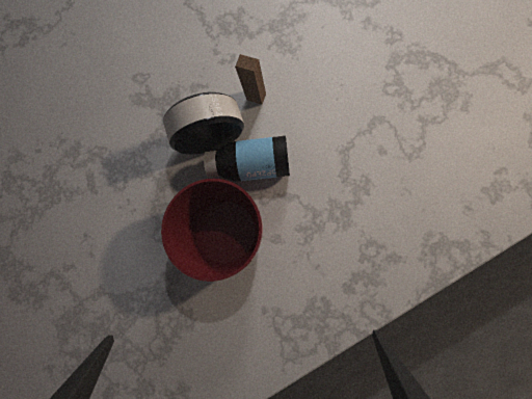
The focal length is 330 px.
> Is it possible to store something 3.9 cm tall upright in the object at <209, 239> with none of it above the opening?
yep
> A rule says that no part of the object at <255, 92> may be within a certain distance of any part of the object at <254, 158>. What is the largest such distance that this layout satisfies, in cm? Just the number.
5.2
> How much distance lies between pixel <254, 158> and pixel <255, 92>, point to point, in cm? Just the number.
8.4
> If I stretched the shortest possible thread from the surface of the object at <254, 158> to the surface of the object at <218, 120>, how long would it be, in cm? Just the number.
0.5
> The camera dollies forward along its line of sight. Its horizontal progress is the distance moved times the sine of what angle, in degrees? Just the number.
10
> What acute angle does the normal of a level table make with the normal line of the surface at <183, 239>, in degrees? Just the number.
76
